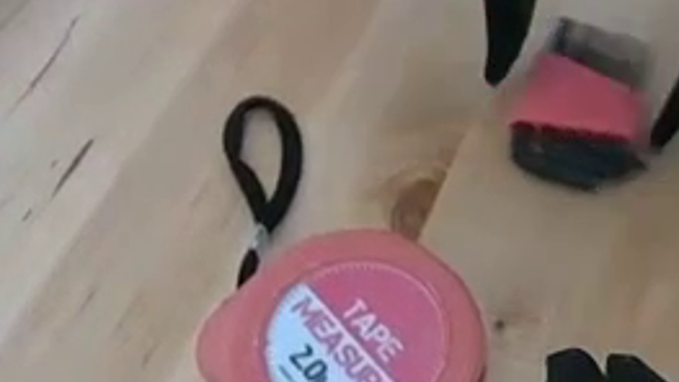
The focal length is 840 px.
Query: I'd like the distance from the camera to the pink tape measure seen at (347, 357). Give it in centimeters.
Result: 18.8
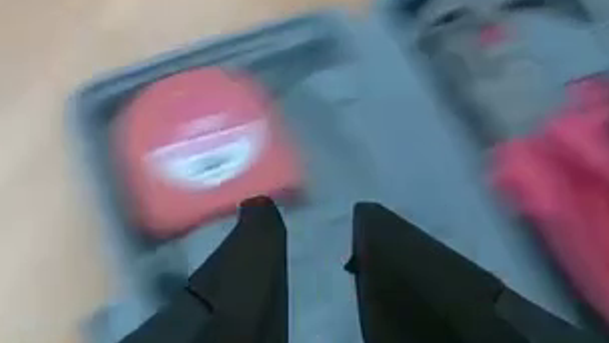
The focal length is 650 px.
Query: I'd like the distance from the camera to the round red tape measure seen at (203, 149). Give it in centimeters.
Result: 24.3
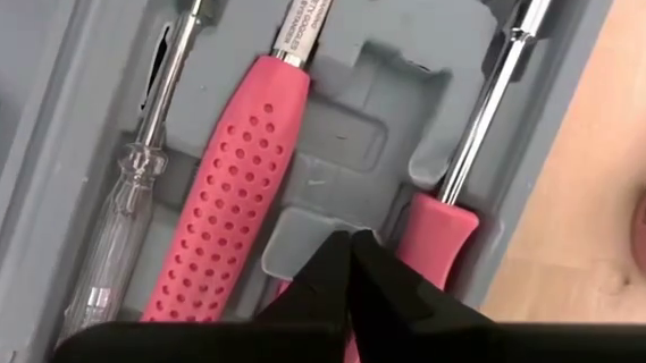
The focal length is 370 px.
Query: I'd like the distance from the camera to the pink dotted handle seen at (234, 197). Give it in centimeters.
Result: 10.0
